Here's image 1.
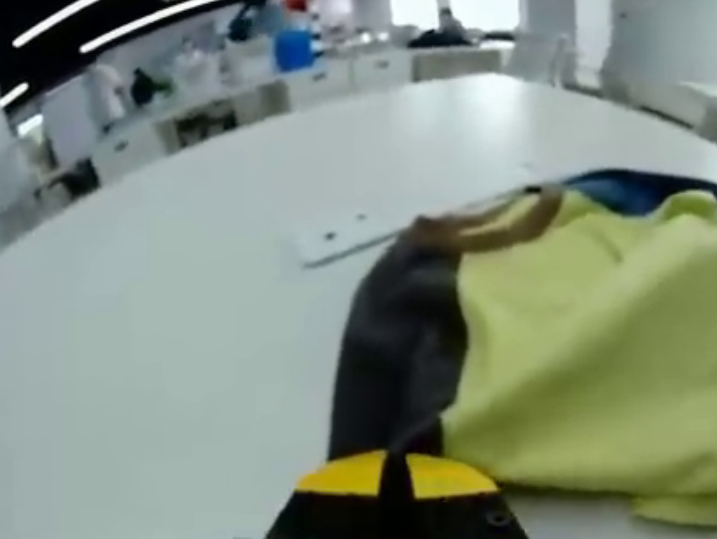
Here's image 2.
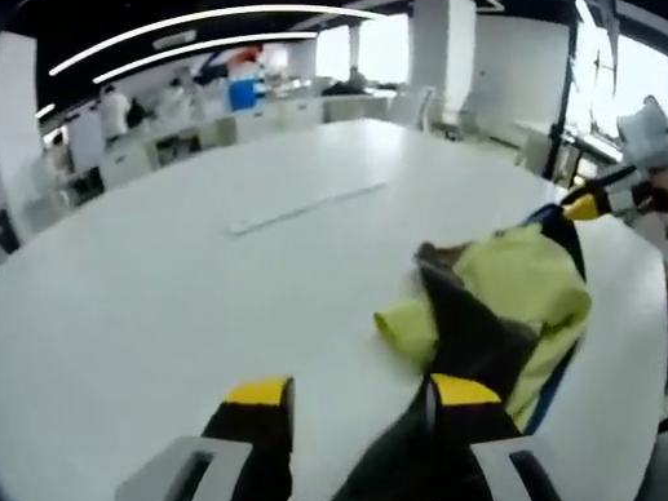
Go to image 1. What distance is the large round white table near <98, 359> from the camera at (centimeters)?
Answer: 22.7
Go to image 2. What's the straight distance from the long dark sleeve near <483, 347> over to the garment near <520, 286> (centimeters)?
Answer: 8.4
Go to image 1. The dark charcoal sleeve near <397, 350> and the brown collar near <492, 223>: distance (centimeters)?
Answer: 14.3
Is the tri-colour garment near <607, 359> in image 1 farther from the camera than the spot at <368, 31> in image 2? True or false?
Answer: False
